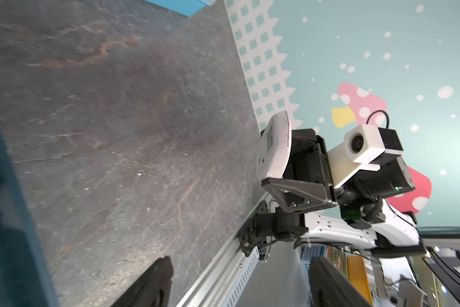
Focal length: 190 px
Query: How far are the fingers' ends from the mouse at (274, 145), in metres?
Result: 0.138
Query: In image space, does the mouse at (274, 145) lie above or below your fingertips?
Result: above
